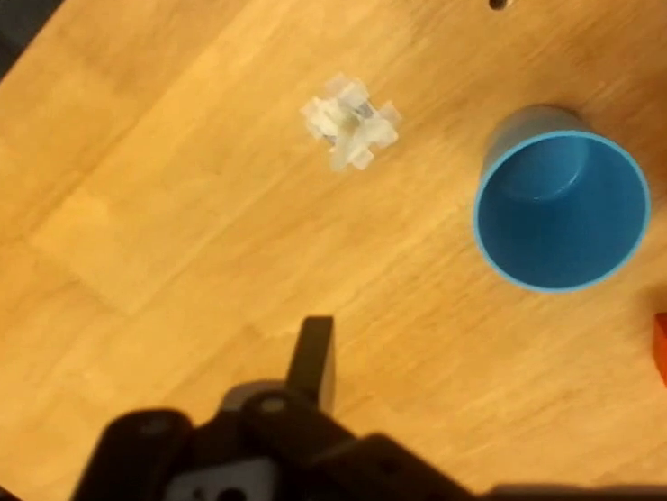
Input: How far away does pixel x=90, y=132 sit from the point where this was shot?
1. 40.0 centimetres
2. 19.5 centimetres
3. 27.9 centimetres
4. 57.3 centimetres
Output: 1
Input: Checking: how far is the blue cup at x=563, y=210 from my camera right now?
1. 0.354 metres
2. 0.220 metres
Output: 1
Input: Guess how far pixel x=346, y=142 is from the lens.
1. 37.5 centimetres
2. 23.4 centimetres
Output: 1
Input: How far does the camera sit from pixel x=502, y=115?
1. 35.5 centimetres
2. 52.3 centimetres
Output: 1
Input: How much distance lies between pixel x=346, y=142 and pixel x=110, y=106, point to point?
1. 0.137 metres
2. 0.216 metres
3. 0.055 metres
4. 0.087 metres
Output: 1
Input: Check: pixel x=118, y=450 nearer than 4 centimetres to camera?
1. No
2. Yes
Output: 1
